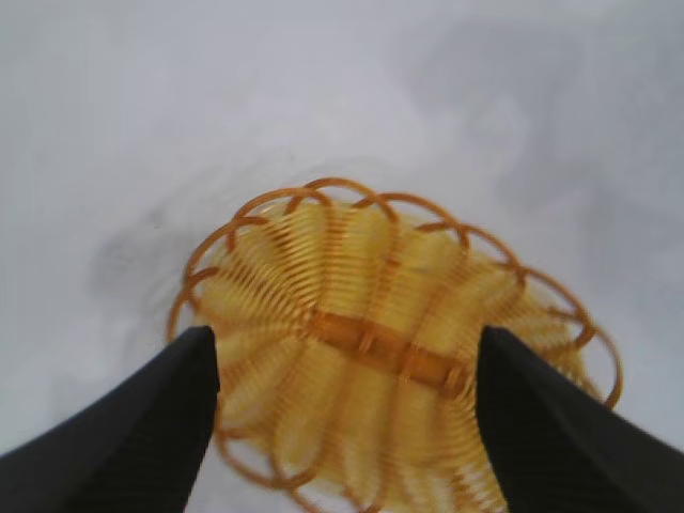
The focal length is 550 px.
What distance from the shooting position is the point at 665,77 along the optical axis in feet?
0.951

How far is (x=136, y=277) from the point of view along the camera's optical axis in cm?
25.4

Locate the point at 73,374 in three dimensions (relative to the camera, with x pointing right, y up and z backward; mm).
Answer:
(-123, -59, -248)

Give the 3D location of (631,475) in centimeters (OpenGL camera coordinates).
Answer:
(3.5, -2.9, -6.8)

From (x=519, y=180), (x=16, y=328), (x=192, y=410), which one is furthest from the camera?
(x=519, y=180)

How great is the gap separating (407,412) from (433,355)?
0.027m

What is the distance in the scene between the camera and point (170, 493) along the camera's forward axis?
9.5 centimetres

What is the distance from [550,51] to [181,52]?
0.186 m

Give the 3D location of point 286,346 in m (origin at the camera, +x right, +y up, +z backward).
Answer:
(-0.027, -0.046, -0.241)

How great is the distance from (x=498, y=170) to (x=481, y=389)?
0.582ft

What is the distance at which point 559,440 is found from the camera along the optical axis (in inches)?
3.29

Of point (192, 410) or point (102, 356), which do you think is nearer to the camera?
point (192, 410)

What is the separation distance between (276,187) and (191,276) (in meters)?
0.057

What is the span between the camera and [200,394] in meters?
0.109

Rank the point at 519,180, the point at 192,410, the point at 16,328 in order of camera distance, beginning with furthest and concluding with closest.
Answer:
the point at 519,180
the point at 16,328
the point at 192,410

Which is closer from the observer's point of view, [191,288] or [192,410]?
[192,410]

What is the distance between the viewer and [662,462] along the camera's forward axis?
2.85 inches

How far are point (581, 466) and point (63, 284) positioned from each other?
0.238 m

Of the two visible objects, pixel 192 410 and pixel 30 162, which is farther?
pixel 30 162

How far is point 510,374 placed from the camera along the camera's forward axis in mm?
103

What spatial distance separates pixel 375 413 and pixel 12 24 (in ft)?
0.794

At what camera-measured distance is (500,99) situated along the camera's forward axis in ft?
0.922

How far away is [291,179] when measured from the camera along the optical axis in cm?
26.6
